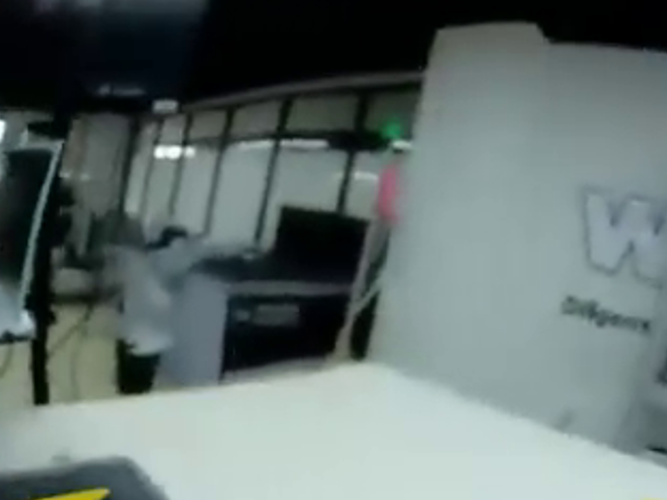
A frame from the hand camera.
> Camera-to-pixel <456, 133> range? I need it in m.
It's roughly 2.71 metres from the lens.
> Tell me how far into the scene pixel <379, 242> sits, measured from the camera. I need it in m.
The camera is 2.80 metres from pixel <379, 242>.
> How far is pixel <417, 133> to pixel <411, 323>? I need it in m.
Roughly 1.23 metres in a straight line.
